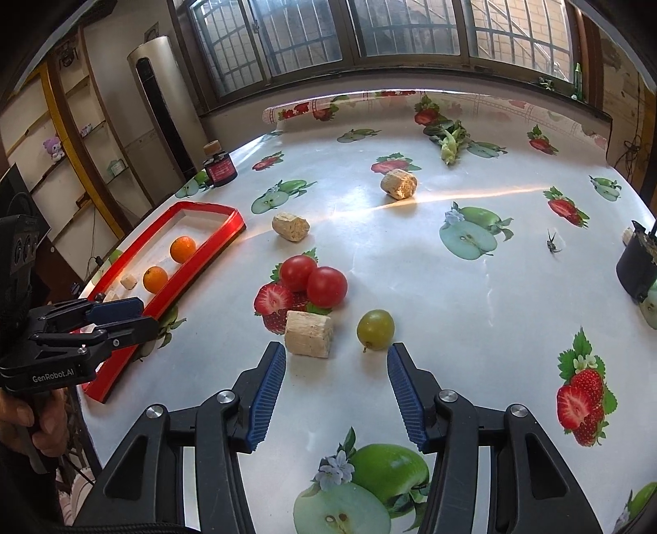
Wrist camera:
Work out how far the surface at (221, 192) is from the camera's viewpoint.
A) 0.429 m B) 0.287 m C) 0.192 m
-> A)
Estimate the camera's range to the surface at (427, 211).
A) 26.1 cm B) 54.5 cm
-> A)
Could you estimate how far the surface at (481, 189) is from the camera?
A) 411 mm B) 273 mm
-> B)
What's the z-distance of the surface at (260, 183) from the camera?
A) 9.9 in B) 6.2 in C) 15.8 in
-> C)
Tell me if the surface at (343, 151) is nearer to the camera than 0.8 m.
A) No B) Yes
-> B)
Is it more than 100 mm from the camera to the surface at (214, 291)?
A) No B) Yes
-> B)
